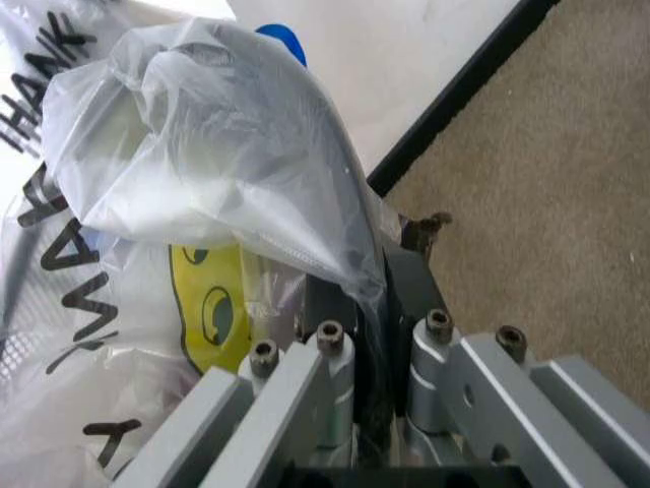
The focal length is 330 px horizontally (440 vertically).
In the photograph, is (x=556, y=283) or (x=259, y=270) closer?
(x=259, y=270)

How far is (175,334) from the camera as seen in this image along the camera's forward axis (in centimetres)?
15.5

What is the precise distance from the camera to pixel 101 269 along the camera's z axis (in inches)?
6.67

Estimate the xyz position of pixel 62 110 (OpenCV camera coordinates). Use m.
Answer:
(-0.114, -0.045, 0.142)

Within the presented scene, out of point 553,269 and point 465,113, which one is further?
point 465,113

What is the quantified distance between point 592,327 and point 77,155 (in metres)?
0.466

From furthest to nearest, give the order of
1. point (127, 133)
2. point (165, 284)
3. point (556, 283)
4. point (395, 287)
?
1. point (556, 283)
2. point (165, 284)
3. point (127, 133)
4. point (395, 287)

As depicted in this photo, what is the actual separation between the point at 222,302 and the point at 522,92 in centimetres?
54.1

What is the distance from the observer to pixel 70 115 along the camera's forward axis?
0.457ft

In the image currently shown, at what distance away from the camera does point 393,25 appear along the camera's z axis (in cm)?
44.8

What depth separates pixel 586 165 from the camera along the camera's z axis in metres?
0.419

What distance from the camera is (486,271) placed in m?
0.451

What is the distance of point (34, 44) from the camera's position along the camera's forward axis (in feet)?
0.991

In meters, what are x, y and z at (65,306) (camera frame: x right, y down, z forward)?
(-0.136, 0.023, 0.172)

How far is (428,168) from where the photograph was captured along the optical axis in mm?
559

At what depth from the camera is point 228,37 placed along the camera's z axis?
0.368ft

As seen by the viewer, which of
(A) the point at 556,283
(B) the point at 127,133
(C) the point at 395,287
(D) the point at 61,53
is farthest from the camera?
(A) the point at 556,283

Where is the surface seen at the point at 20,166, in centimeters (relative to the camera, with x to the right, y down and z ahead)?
(-32.3, -6.5, 34.6)

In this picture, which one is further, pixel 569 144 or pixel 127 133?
pixel 569 144

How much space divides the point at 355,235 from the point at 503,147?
1.591ft

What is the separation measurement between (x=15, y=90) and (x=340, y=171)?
377mm

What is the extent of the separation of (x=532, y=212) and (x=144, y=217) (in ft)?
1.550

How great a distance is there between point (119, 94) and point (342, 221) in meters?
0.102
